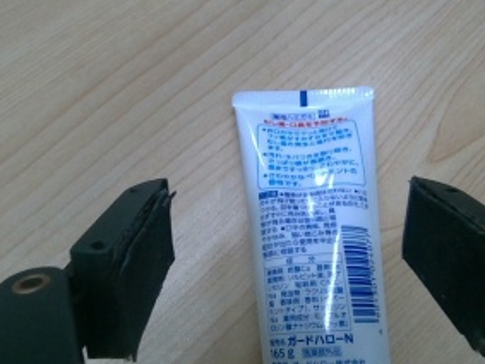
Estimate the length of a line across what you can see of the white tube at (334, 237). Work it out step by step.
Physical span ≈ 5.0 cm
Endpoints: (253, 243), (380, 235)
Span in pixels = √((380 - 253)² + (243 - 235)²) = 127 px
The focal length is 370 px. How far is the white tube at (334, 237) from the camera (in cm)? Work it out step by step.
Distance = focal length × physical span / span in pixels = 370 × 5.0 / 127 = 14.6 cm
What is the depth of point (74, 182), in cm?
16.4
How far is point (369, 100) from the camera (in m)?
0.16
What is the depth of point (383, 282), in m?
0.14
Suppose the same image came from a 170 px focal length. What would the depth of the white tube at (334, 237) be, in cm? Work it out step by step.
Distance = focal length × physical span / span in pixels = 170 × 5.0 / 127 = 6.7 cm
